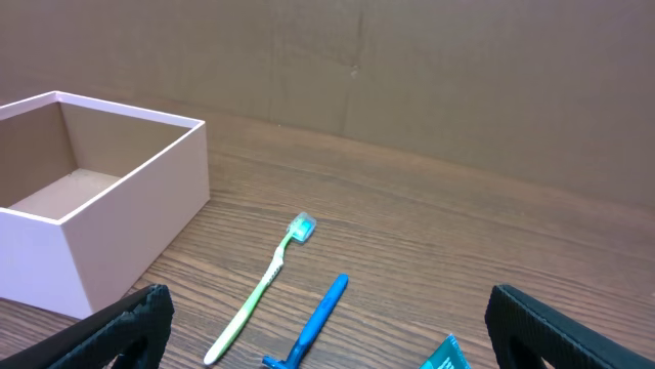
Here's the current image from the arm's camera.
How far back from the lens is pixel (41,86)? roughly 660 mm
From the camera, how far is pixel (453,15)? roughly 493 mm
what depth is pixel (71,261) at roughly 224 mm
Camera-to-pixel (135,136) range? roughly 386 mm
How far is pixel (488,271) from where the picture was taken? roughly 372 mm
Is pixel (143,32) farther from the camera than pixel (642,213), or is it the other way around? pixel (143,32)
